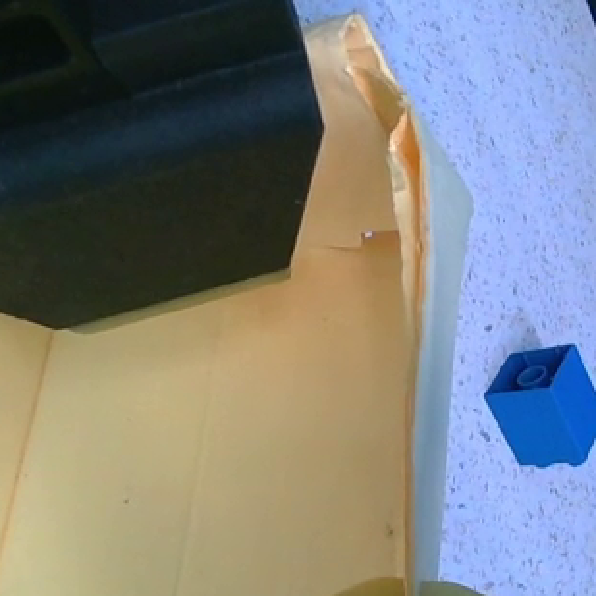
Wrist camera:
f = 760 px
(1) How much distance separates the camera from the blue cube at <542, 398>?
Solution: about 30.0 cm
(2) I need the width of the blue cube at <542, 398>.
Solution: about 4.1 cm
